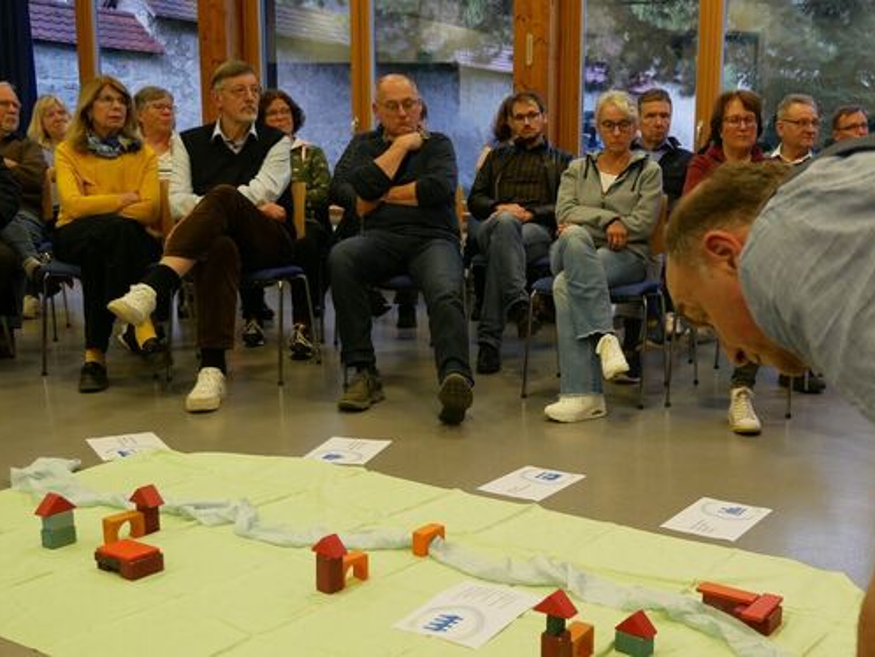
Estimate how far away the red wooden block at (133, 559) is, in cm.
202.7
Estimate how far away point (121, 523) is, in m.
2.16
